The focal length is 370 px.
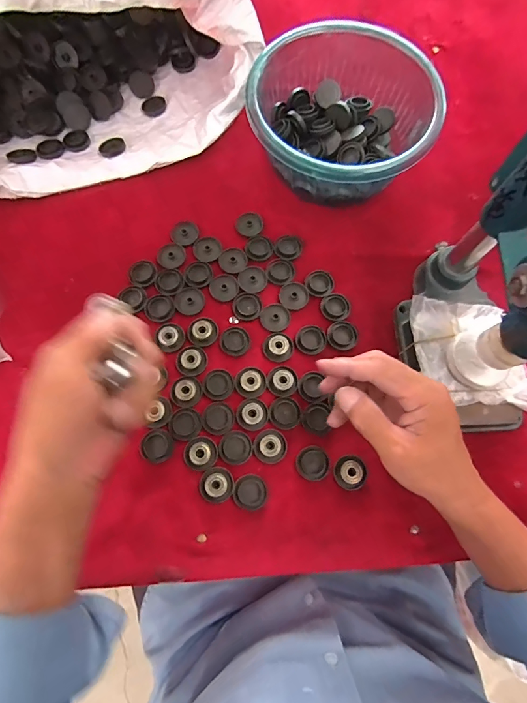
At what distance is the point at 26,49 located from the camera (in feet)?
1.51

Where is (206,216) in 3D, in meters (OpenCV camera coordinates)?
(-0.070, -0.166, 0.452)

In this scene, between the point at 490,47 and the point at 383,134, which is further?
the point at 490,47

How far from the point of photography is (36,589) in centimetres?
23.6

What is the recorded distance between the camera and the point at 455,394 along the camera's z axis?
371 millimetres

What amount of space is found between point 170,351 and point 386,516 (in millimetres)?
279

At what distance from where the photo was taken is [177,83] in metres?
0.51

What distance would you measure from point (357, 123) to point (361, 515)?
471 mm

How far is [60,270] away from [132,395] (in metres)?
0.25

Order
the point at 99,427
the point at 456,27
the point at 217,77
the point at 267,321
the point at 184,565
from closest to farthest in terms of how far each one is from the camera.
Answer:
the point at 99,427, the point at 184,565, the point at 267,321, the point at 217,77, the point at 456,27

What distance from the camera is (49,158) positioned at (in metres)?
0.47

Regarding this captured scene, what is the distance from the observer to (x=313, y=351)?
0.41 meters

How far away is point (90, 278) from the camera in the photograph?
1.407 feet

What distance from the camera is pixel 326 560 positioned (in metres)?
0.35

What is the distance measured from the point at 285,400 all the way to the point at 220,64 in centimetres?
48.1

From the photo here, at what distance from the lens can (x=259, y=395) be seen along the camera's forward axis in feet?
1.29

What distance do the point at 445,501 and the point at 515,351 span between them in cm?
12.9

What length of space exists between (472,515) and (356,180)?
0.33 meters

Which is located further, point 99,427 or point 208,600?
point 208,600

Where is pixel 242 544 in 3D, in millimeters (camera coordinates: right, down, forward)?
(-20, 184, 350)

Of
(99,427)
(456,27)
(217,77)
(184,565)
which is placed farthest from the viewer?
(456,27)

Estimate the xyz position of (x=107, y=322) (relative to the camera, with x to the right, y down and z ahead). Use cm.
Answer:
(-11.0, -2.0, 26.0)

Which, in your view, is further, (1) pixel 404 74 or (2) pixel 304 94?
(2) pixel 304 94
